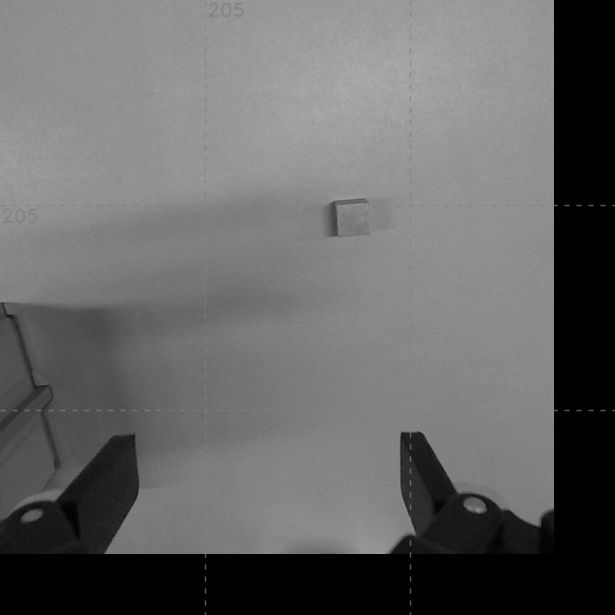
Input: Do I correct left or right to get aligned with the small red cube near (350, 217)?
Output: right
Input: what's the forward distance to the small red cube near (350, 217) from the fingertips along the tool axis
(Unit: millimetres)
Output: ~318mm
